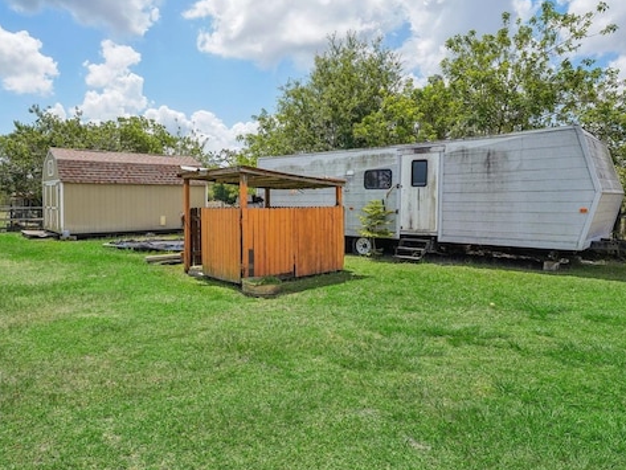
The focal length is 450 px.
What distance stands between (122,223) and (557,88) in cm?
1587

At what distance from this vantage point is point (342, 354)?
4347 mm

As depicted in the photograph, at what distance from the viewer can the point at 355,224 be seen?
11.8 m

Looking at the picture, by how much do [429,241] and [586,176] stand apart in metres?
3.35

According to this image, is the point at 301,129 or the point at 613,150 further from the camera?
the point at 301,129

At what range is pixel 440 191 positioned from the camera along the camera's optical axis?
10.4m

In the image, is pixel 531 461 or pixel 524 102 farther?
pixel 524 102

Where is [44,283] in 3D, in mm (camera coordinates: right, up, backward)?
(-4601, -835, -7469)

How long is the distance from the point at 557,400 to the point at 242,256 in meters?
4.99

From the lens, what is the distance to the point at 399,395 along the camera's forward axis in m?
3.51

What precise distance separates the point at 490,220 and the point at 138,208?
1325 cm

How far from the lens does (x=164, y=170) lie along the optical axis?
18643mm

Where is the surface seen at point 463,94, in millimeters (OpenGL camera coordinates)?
(5120, 4806, -15532)

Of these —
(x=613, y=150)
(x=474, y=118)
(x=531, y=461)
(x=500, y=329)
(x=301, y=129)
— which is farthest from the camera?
(x=301, y=129)

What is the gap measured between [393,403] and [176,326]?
110 inches

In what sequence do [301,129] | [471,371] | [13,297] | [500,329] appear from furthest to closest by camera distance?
[301,129] → [13,297] → [500,329] → [471,371]

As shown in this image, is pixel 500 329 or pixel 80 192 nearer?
pixel 500 329

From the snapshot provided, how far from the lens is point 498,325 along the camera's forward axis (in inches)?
213

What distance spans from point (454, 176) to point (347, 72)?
15.1 metres

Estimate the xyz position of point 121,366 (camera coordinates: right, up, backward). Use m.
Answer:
(-1.71, -1.16, -3.94)

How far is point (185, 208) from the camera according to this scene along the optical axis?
8.78m

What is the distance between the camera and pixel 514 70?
48.7 ft

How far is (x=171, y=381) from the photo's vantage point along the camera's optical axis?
364 cm
